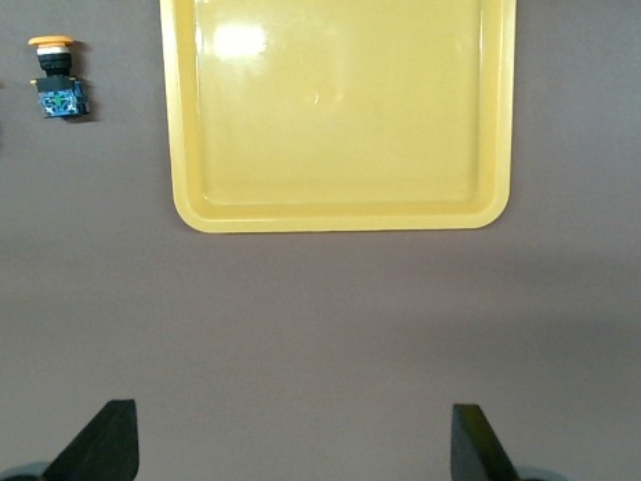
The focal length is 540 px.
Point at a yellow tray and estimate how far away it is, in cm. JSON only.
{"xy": [339, 79], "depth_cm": 54.0}
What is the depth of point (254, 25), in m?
0.532
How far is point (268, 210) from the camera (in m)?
0.556
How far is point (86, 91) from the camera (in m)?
0.545
